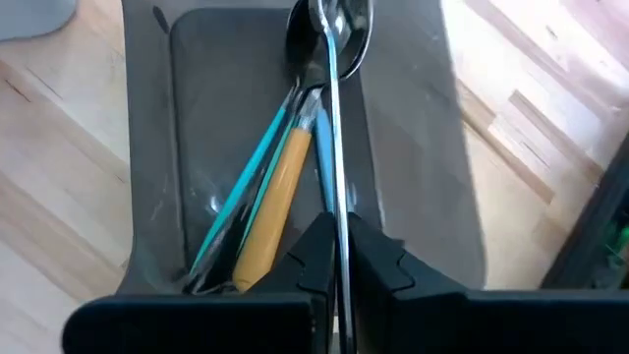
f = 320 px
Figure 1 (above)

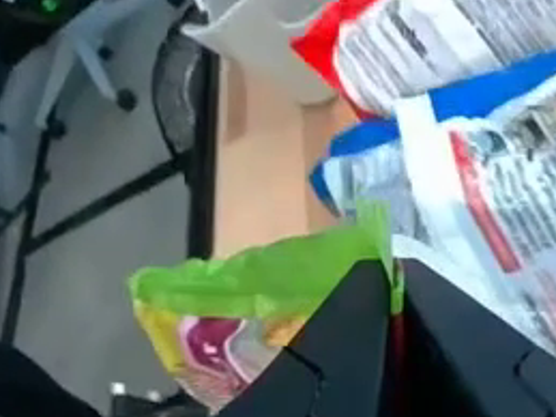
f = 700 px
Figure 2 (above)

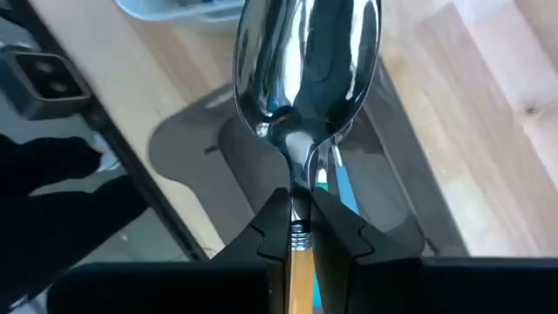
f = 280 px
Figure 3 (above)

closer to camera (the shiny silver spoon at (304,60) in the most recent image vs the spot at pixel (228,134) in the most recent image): The shiny silver spoon at (304,60) in the most recent image.
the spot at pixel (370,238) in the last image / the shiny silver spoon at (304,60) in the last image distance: 6.3 cm.
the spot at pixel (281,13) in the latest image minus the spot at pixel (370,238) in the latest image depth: 2.9 cm.
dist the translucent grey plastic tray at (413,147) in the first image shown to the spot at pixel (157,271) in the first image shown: 17.6 cm.
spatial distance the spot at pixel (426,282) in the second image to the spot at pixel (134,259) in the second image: 184.8 cm.
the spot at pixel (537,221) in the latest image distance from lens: 21.1 cm.
